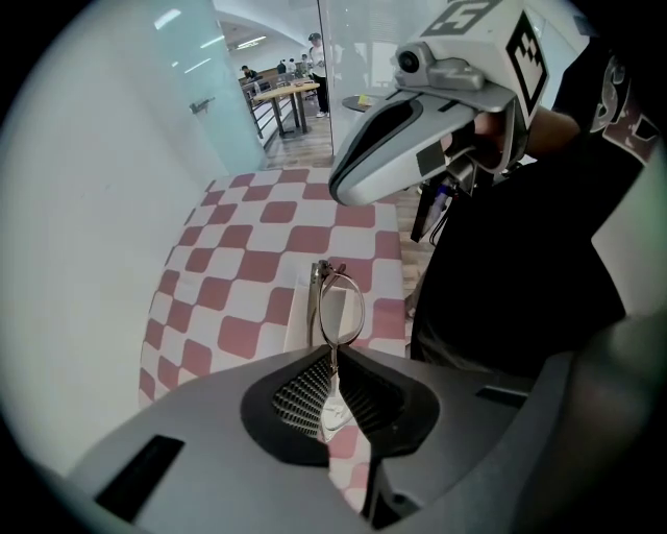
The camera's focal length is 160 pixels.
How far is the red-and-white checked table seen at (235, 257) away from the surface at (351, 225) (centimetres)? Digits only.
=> 25.5
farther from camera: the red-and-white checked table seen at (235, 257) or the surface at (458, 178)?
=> red-and-white checked table seen at (235, 257)
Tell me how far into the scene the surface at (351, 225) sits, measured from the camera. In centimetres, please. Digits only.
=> 31.5
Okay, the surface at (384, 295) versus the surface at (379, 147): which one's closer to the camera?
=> surface at (379, 147)
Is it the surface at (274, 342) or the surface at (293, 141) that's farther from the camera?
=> surface at (293, 141)
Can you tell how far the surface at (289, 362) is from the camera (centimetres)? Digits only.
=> 8.0
